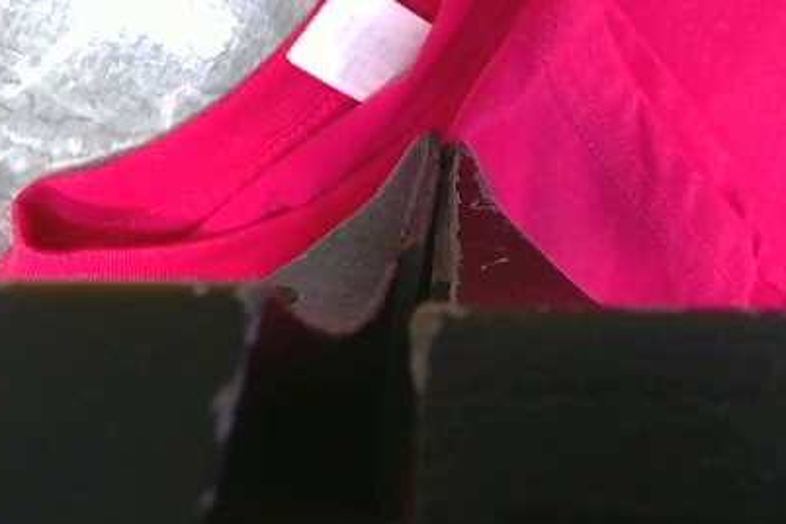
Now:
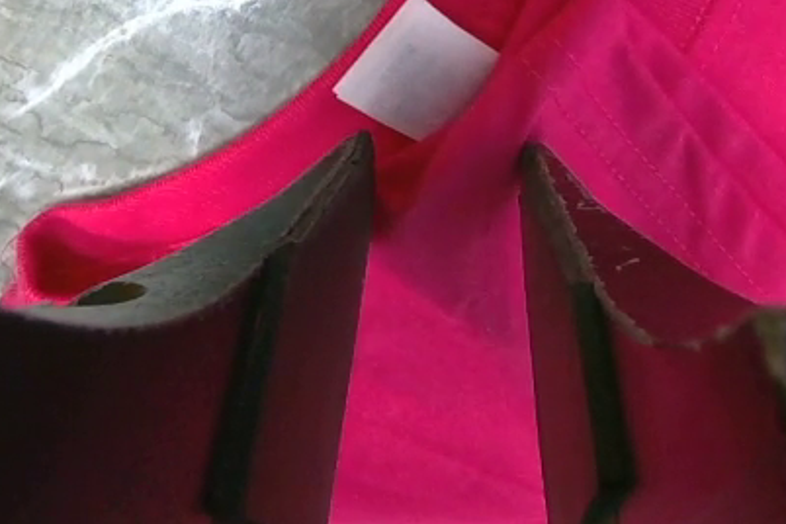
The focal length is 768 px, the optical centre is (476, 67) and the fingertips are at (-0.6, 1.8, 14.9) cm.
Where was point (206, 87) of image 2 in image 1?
[178, 65]
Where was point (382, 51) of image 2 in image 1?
[327, 23]
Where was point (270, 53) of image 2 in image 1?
[233, 33]
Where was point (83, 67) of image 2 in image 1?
[71, 50]
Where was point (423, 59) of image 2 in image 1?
[364, 30]
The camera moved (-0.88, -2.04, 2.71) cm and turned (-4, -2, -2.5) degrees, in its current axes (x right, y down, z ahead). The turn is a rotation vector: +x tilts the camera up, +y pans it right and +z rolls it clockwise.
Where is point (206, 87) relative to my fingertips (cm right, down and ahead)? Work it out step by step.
Match in image 1: (178, 65)
Lens distortion: small
Corrected for the turn = (178, 65) rotated by (4, 2, 2.5) degrees = (209, -1)
Disparity in y = -1 − 87 = -88 px
Pixels from centre = -1 − 67 = -68 px
Depth = (focal length × move down − pixels from centre × move ahead) / disparity = (768 × (-2.04) − (-68) × 2.71) / (-88) = (-1566.72 − (-184.28)) / (-88) = -1382.44 / (-88) = 15.7 cm
Right of the camera = (x − centre x) × depth / focal length = (206 − 476) × 15.7 / 768 = -5.5 cm
Down from the camera = (y − centre y) × depth / focal length = (87 − 67) × 15.7 / 768 = 0.4 cm
From the fingertips = (right, down, depth) − fingertips = (-5.5, 0.4, 15.7) − (-0.6, 1.8, 14.9) = (-4.9, -1.4, 0.8) cm
Between the fingers? no
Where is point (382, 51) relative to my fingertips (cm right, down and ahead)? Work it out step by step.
Match in image 1: (327, 23)
Lens distortion: small
Corrected for the turn = (327, 23) rotated by (4, 2, 2.5) degrees = (357, -37)
Disparity in y = -37 − 51 = -88 px
Pixels from centre = -37 − 67 = -104 px
Depth = (focal length × move down − pixels from centre × move ahead) / disparity = (768 × (-2.04) − (-104) × 2.71) / (-88) = (-1566.72 − (-281.84)) / (-88) = -1284.88 / (-88) = 14.6 cm
Right of the camera = (x − centre x) × depth / focal length = (382 − 476) × 14.6 / 768 = -1.8 cm
Down from the camera = (y − centre y) × depth / focal length = (51 − 67) × 14.6 / 768 = -0.3 cm
From the fingertips = (right, down, depth) − fingertips = (-1.8, -0.3, 14.6) − (-0.6, 1.8, 14.9) = (-1.2, -2.1, -0.3) cm
Between the fingers? maybe
